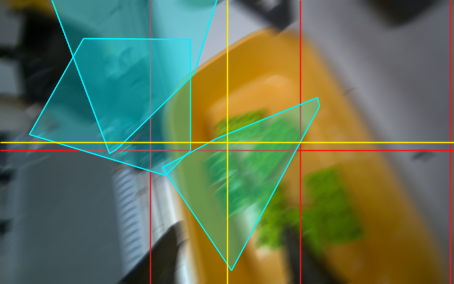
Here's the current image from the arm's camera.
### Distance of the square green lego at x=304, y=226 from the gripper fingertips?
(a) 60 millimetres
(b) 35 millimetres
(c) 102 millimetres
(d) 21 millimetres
(c)

